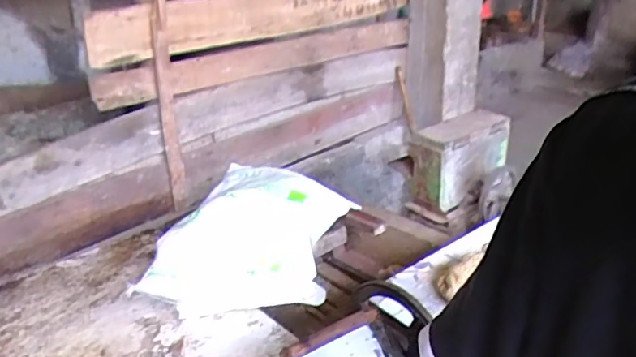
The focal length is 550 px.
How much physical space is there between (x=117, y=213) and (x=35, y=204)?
0.874 feet

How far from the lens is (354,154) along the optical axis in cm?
239.8

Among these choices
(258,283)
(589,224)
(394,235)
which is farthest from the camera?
(394,235)

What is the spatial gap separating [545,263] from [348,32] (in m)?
1.90

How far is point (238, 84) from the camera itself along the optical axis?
182.2cm

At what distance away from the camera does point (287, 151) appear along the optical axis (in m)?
2.17

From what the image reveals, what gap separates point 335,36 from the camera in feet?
6.75

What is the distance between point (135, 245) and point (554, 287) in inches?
62.71

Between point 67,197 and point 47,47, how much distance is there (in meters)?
1.11

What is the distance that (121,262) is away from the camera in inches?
64.22

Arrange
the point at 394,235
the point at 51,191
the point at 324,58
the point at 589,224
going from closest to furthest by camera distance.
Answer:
the point at 589,224 → the point at 51,191 → the point at 394,235 → the point at 324,58

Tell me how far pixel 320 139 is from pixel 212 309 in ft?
3.51

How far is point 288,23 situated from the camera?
1820 mm

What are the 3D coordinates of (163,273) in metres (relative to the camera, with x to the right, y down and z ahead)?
(-0.386, 0.236, 1.366)

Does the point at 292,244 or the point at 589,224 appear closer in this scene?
the point at 589,224

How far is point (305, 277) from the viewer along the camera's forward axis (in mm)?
1454

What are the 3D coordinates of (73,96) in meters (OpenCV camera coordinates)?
(-0.996, -0.332, 2.229)

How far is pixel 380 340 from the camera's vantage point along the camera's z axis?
2.936 feet

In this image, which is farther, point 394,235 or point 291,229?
point 394,235

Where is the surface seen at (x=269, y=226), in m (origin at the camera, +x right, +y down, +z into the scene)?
(-0.132, 0.132, 1.498)

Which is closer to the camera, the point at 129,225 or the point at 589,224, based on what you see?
the point at 589,224

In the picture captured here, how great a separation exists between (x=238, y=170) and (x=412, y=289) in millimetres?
898

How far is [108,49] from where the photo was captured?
1523 mm
